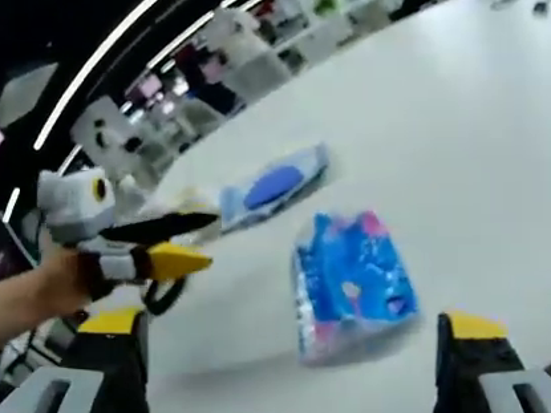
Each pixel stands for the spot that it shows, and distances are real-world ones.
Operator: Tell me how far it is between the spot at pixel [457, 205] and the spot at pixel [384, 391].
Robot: about 182mm
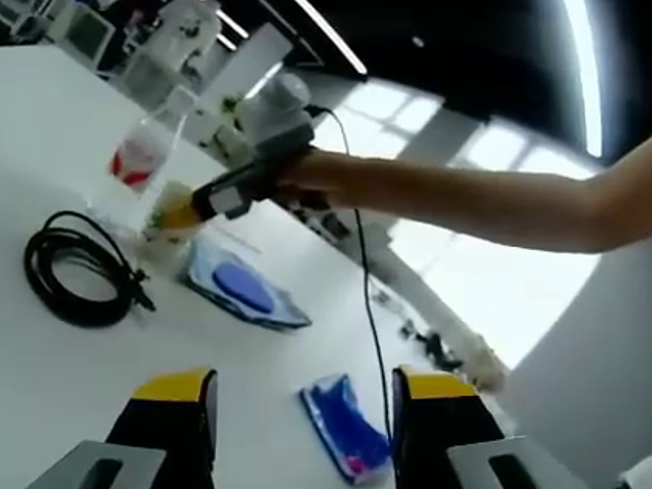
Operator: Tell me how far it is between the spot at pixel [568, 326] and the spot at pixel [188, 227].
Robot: about 2441mm
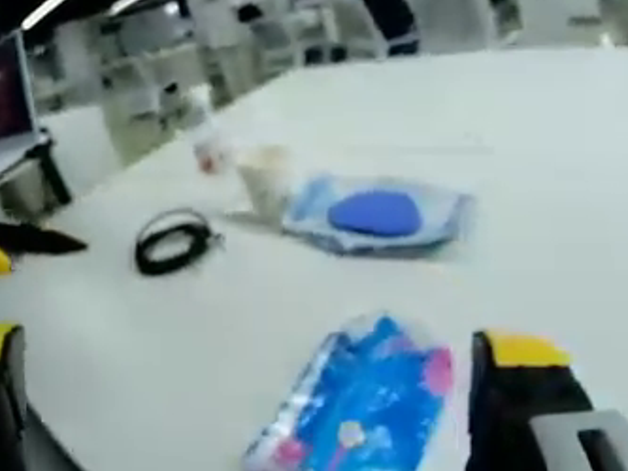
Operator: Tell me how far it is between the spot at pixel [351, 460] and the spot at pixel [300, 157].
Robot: about 520mm
